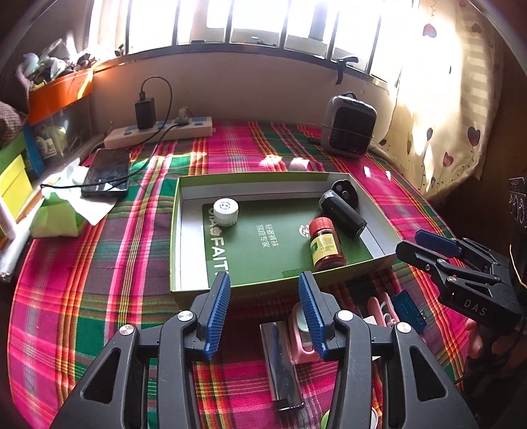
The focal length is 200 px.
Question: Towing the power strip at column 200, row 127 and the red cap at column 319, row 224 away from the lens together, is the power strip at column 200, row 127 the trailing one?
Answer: no

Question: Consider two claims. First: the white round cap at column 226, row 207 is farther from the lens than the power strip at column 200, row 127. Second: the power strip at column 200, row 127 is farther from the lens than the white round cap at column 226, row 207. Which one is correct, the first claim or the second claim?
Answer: the second claim

